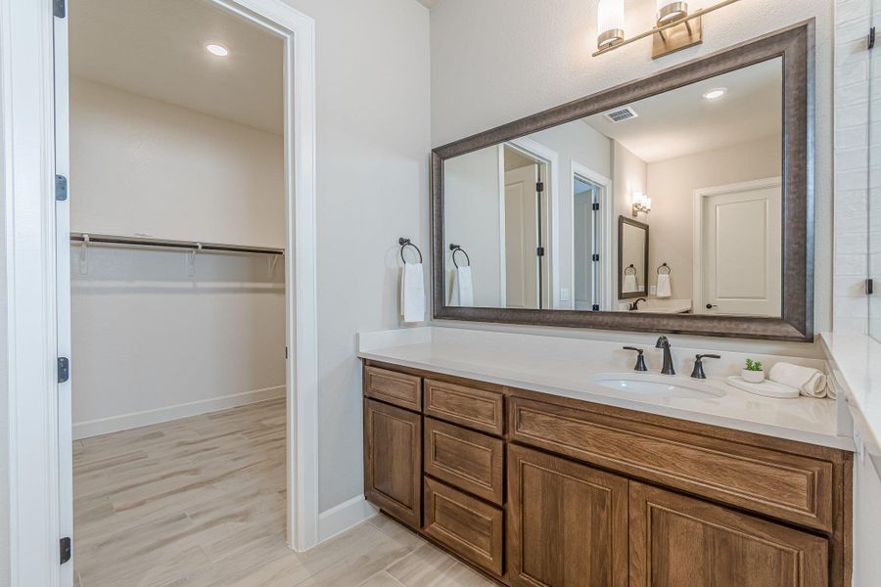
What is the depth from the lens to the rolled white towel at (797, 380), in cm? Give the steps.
Edge pixels: (767, 375), (828, 388)
Actual size across the view ~ 18.7 cm
Apparent size = sqrt((828 - 767)**2 + (388 - 375)**2) = 62 px
Focal length ~ 390 px
Distance from the camera = focal length * actual size / apparent size = 390 * 18.7 / 62 = 117.6 cm
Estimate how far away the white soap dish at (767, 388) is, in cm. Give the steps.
Edge pixels: (726, 380), (800, 395)
Actual size across the view ~ 23.2 cm
Apparent size = sqrt((800 - 726)**2 + (395 - 380)**2) = 76 px
Distance from the camera = focal length * actual size / apparent size = 390 * 23.2 / 76 = 119.1 cm
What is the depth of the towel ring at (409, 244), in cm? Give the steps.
Edge pixels: (404, 237), (404, 264)
Actual size across the view ~ 16.3 cm
Apparent size = 264 - 237 = 27 px
Distance from the camera = focal length * actual size / apparent size = 390 * 16.3 / 27 = 235.4 cm
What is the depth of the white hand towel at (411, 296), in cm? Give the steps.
Edge pixels: (413, 263), (413, 322)
Actual size across the view ~ 34.4 cm
Apparent size = 322 - 263 = 59 px
Distance from the camera = focal length * actual size / apparent size = 390 * 34.4 / 59 = 227.4 cm
